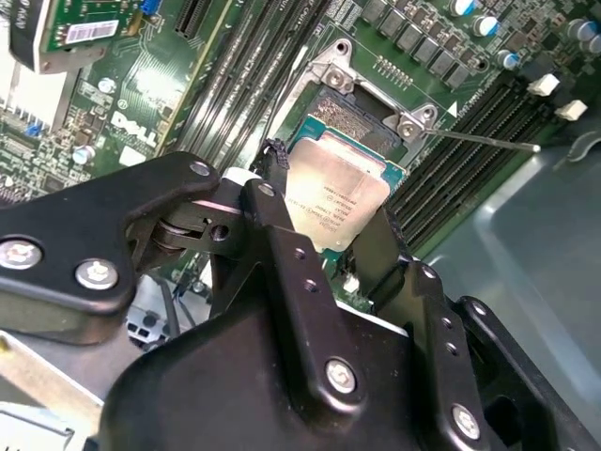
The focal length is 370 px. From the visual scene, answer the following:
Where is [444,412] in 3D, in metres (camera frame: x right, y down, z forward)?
(0.027, 0.035, 0.068)

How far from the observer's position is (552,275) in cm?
16.1

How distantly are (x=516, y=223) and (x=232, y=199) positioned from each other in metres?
0.160

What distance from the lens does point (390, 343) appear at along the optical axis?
0.089m

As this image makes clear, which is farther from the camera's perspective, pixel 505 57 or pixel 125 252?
pixel 505 57

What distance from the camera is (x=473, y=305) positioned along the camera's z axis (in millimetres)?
118

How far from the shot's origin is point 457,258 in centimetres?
21.9

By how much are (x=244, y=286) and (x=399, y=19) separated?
0.144m

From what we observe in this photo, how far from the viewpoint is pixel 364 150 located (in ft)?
0.488

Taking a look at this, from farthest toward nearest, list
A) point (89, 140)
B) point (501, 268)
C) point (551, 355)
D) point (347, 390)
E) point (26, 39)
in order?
point (89, 140) → point (501, 268) → point (551, 355) → point (26, 39) → point (347, 390)

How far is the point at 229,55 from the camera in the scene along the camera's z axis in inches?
7.20

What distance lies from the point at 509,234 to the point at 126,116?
0.218m

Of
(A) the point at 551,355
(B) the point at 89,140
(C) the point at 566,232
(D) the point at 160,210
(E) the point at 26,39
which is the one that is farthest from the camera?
(B) the point at 89,140

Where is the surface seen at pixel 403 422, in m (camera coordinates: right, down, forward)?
(0.020, 0.038, 0.070)

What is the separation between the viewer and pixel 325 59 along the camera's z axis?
0.184 metres

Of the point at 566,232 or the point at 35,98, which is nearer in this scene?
the point at 566,232

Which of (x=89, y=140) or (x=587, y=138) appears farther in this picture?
(x=89, y=140)

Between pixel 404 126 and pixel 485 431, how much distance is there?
6.09 inches

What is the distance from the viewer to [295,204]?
15.5 centimetres

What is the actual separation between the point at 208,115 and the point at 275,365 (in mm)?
161

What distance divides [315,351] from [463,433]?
3.0 cm

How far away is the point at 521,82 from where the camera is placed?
0.170 meters

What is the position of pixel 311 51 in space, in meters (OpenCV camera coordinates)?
(0.006, -0.084, 0.183)
